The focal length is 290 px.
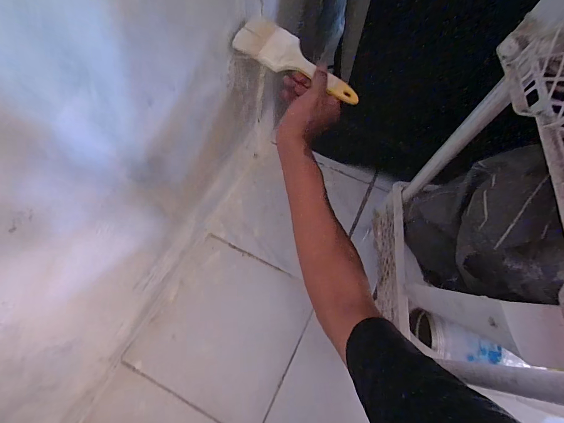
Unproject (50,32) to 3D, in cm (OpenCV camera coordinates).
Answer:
(-18.3, -14.2, 22.9)

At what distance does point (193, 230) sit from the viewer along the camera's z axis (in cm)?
61.0

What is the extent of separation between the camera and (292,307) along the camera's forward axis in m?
0.59

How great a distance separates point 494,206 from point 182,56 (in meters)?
0.40

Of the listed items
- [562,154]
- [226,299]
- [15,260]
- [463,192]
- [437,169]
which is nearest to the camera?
[562,154]

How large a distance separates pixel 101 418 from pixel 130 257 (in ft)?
1.00

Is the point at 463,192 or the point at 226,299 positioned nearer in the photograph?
the point at 463,192

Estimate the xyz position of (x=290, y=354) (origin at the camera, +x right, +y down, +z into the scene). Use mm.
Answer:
(17, 276, 559)

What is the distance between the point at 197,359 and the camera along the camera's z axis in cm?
56.1

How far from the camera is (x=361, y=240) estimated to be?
2.088 feet

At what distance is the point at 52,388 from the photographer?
42.2cm

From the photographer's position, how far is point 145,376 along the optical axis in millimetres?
539

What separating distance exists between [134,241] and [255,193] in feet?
1.00

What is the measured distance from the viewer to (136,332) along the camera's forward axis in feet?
1.84

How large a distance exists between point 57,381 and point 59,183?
12.87 inches

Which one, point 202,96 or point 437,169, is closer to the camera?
point 437,169

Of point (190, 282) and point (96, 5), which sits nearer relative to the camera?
point (96, 5)

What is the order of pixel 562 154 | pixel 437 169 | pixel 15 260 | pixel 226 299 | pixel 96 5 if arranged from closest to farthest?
pixel 562 154
pixel 96 5
pixel 15 260
pixel 437 169
pixel 226 299

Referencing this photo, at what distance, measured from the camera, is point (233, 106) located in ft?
1.79

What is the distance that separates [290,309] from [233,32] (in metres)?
0.50

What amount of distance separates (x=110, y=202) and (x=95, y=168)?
5.5cm

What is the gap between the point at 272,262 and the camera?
0.63 meters

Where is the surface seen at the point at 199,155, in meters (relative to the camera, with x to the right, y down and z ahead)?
(-0.146, -0.099, 0.513)
